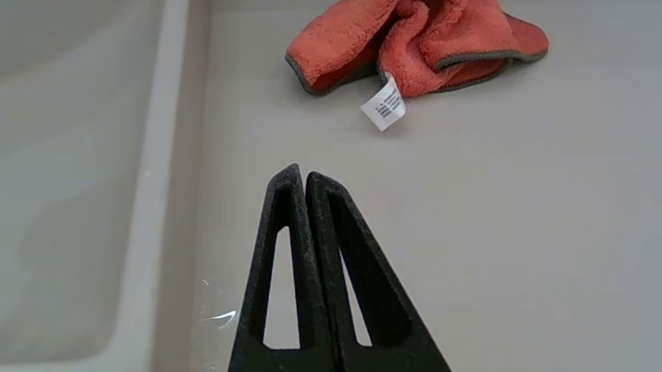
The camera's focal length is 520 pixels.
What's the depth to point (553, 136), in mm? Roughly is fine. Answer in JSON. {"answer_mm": 318}
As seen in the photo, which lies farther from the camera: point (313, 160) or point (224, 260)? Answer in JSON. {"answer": "point (313, 160)"}
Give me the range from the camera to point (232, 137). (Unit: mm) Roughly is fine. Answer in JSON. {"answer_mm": 306}
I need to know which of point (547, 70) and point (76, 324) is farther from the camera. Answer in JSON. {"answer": "point (547, 70)"}
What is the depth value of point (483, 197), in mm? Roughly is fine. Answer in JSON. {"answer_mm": 291}
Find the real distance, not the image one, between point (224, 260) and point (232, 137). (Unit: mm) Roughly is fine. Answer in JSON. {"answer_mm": 82}
